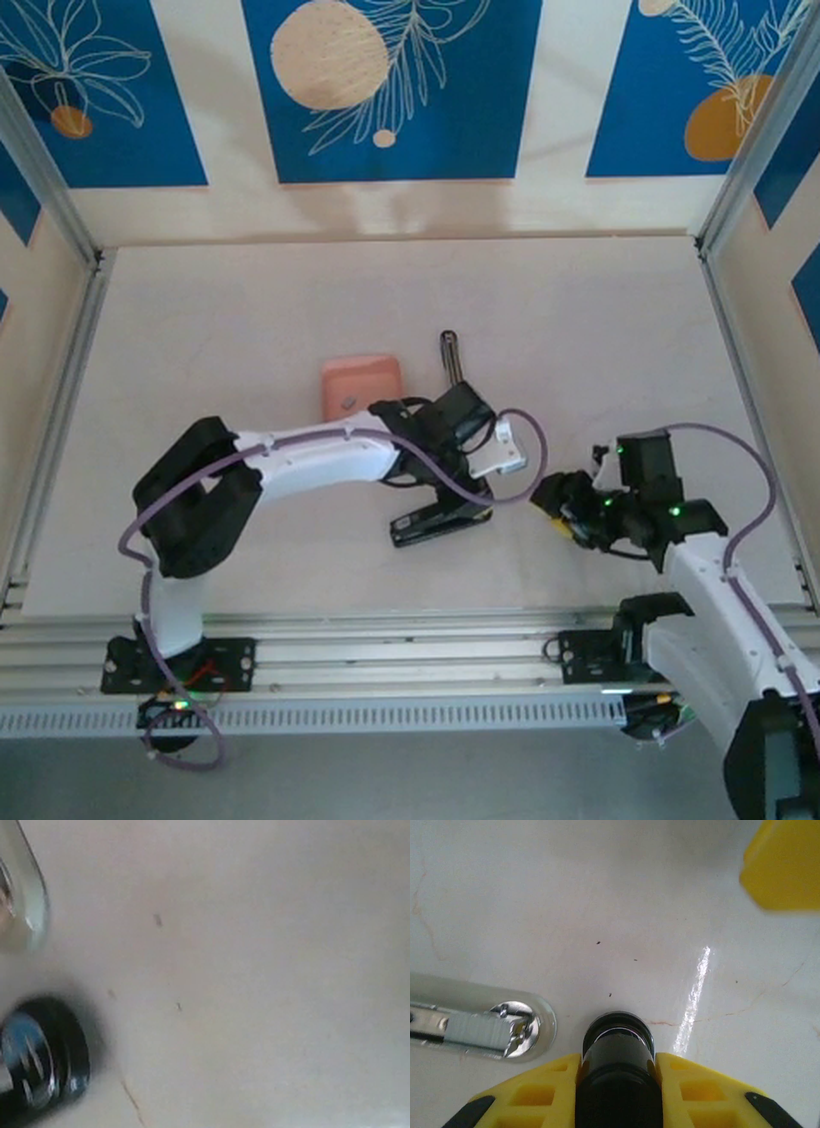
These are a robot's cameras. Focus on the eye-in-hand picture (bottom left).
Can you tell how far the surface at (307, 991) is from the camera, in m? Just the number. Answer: 0.133
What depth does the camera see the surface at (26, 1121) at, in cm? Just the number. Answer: 17.8
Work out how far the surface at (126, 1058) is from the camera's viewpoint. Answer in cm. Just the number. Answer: 17.3
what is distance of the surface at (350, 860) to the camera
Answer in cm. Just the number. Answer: 12.1
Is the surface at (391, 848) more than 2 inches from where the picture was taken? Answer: yes
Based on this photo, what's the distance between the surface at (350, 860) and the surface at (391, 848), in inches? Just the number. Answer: 0.3
